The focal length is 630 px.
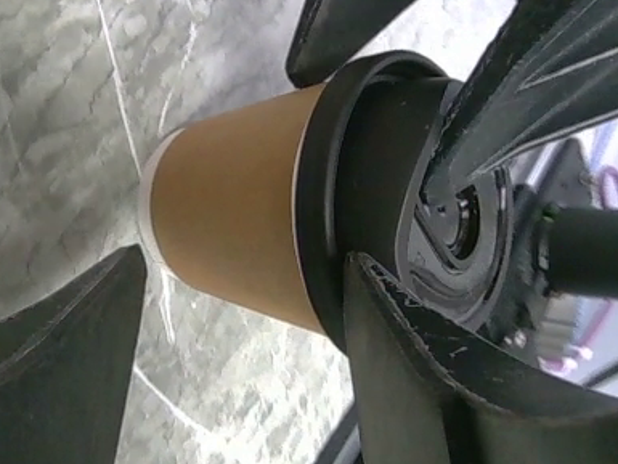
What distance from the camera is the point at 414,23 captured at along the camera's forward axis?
1.138ft

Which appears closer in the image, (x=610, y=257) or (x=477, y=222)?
(x=477, y=222)

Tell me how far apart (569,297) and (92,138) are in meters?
0.401

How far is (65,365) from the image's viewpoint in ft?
0.304

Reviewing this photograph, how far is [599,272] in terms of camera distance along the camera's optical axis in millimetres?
420

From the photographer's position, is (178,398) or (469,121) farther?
(178,398)

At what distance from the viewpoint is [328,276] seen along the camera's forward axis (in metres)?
0.154

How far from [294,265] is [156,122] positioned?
9.7 cm

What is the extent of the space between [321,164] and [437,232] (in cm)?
4.0

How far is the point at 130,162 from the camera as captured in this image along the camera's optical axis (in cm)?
21.7

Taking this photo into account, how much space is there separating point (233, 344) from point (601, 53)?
17.2 centimetres

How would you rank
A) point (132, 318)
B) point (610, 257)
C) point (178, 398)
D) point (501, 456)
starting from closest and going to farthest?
point (501, 456) < point (132, 318) < point (178, 398) < point (610, 257)

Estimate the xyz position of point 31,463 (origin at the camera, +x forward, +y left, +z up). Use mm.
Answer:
(81, 36, -30)

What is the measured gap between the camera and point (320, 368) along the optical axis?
30.0 cm

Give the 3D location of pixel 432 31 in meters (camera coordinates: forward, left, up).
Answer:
(0.360, -0.071, 0.116)

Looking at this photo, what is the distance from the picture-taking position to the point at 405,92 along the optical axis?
161mm

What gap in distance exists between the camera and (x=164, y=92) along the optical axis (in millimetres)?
226

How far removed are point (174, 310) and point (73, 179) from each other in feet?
0.208

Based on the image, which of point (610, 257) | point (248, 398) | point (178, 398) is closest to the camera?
point (178, 398)

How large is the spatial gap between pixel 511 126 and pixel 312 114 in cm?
4.9

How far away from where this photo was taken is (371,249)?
151 millimetres

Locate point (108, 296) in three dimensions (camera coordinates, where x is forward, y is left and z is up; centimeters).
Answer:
(11.7, 3.8, -1.2)
